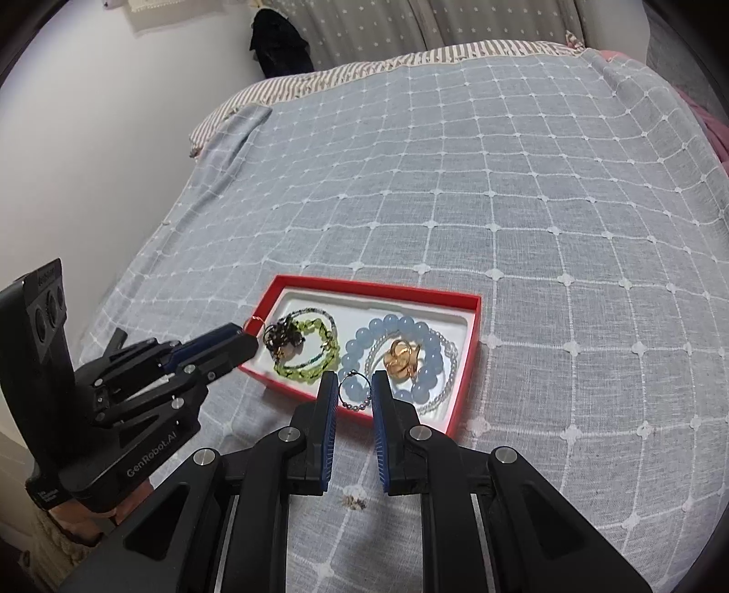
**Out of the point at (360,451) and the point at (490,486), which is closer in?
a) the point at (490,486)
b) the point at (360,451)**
a

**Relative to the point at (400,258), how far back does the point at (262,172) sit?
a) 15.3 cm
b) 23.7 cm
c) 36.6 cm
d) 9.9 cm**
c

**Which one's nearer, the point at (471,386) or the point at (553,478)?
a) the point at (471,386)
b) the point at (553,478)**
b

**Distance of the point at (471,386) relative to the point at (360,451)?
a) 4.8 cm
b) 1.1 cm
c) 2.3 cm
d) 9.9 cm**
d

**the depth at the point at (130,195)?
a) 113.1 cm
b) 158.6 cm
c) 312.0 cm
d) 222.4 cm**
a

